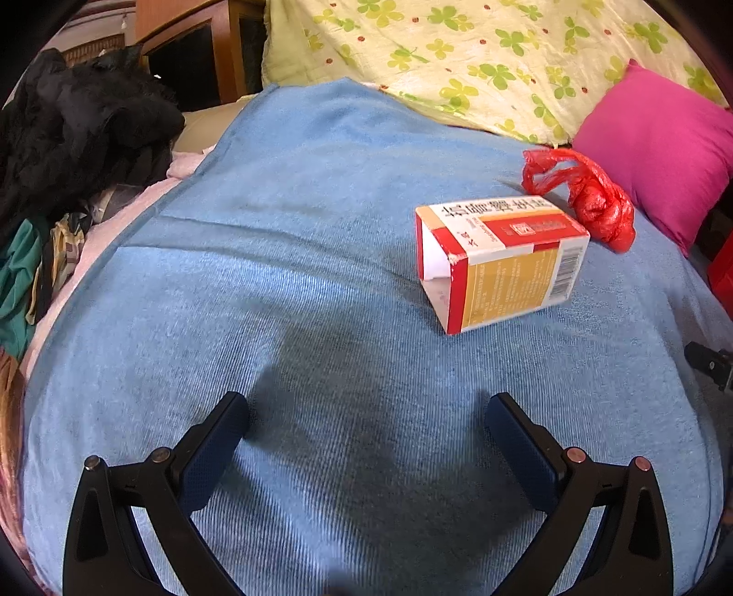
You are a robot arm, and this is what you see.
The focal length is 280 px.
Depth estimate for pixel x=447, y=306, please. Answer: Close to 11.9 cm.
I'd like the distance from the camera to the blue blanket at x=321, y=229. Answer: Roughly 18.8 cm from the viewpoint.
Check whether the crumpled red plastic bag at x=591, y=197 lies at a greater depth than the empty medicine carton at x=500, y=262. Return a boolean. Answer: True
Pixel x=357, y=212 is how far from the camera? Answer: Somewhere near 20.3 cm.
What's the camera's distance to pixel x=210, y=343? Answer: Approximately 12.6 cm.
